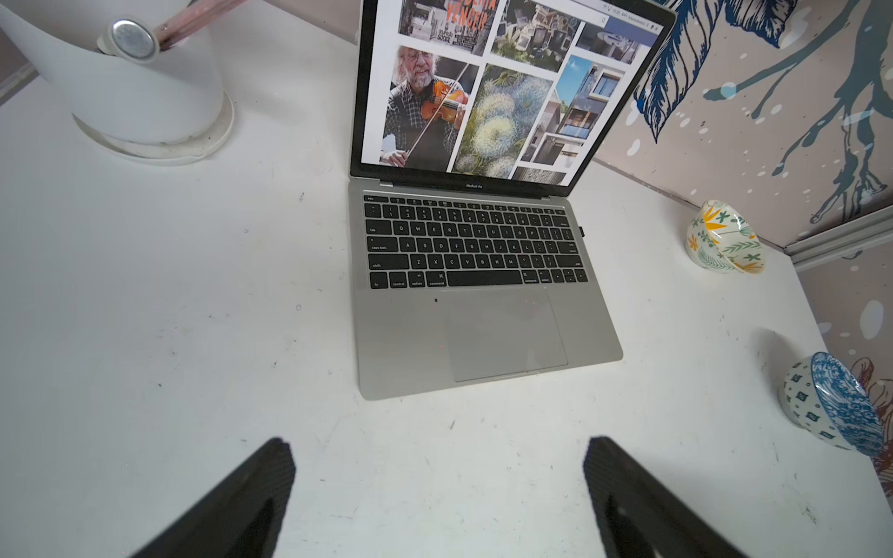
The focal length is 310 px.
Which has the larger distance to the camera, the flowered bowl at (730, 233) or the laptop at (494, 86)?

the flowered bowl

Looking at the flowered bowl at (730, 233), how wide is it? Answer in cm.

11.5 cm

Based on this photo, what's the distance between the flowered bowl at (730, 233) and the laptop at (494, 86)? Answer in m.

0.471 m

